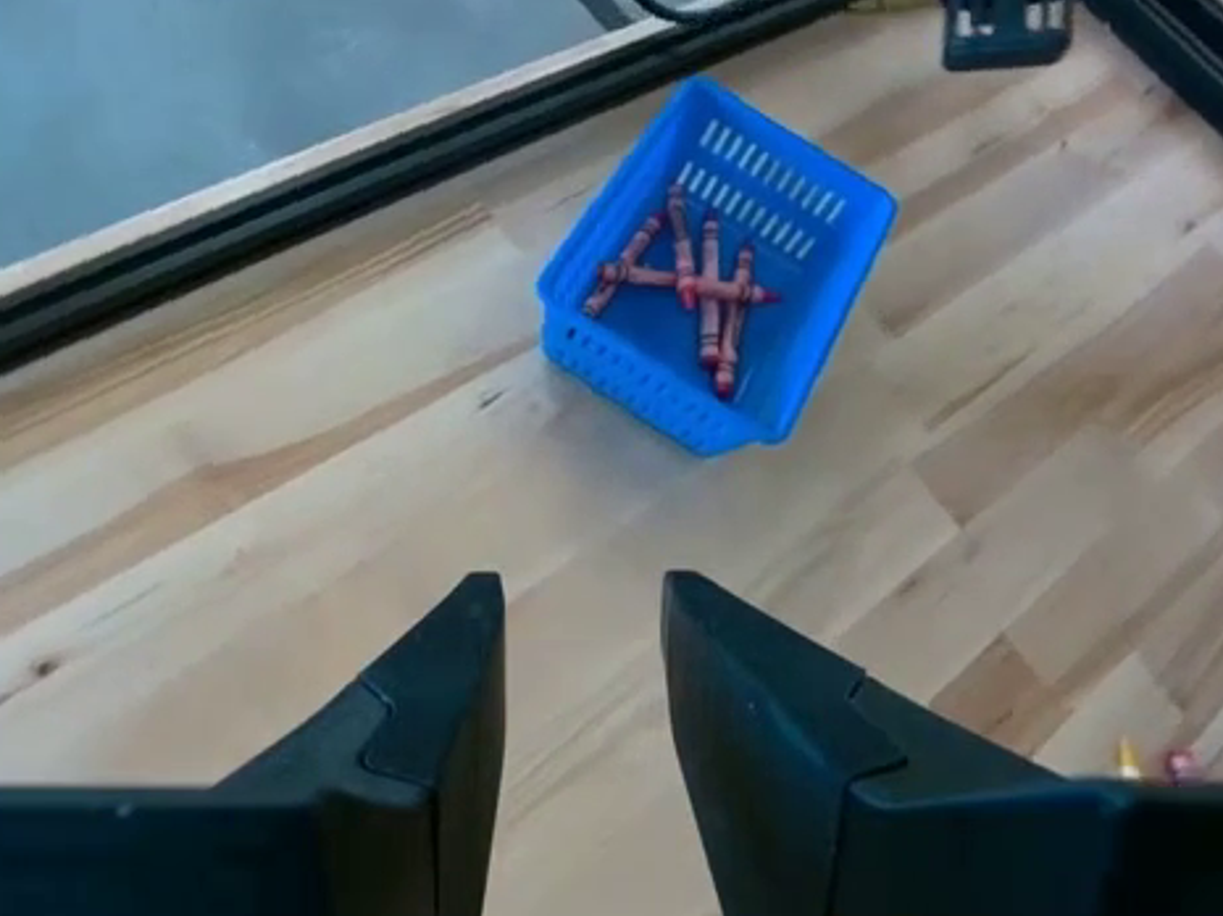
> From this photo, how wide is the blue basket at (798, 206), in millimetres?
115 mm
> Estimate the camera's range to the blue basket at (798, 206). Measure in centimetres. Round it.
41 cm
